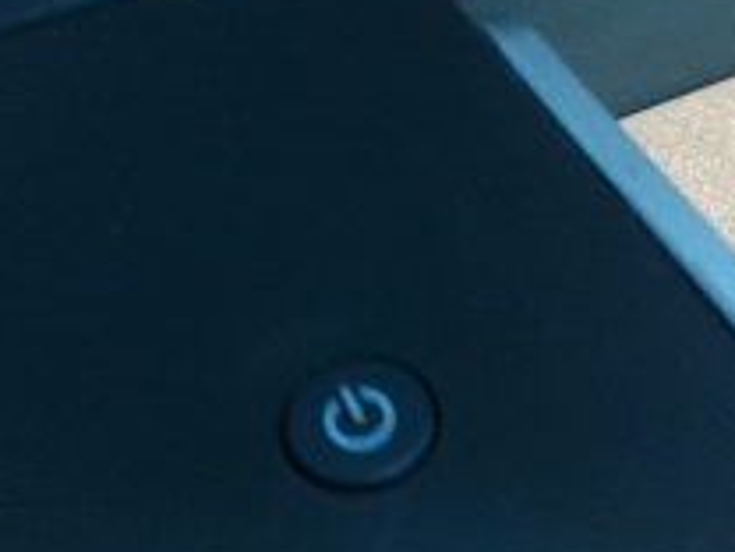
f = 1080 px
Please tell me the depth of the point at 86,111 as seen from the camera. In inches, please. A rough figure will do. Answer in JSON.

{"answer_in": 4}

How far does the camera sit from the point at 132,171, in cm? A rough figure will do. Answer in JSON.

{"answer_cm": 11}

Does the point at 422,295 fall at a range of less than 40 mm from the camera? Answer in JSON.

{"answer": false}

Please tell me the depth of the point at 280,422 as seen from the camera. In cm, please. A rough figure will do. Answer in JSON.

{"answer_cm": 9}

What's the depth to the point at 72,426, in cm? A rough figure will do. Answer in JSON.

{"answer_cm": 9}

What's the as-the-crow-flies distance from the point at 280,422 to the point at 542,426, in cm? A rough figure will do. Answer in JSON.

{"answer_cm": 2}

